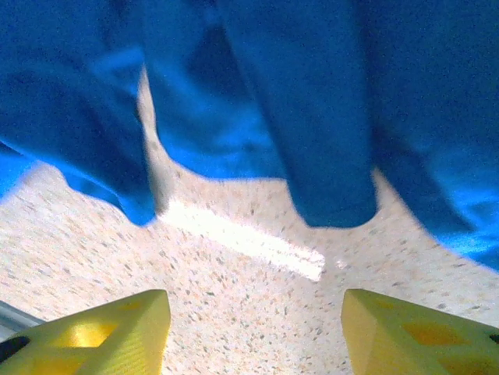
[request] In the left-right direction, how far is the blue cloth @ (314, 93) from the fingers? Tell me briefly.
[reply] Looks like 0.026 metres right.
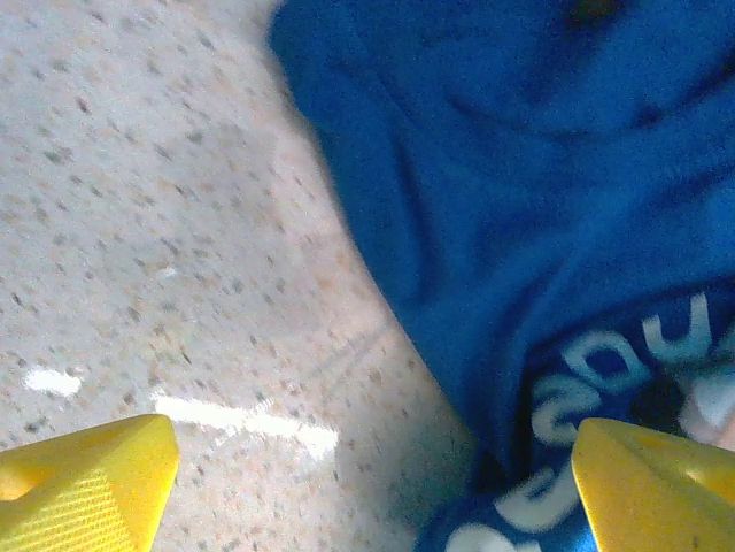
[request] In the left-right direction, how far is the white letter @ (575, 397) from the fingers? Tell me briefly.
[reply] Looks like 0.067 metres right.
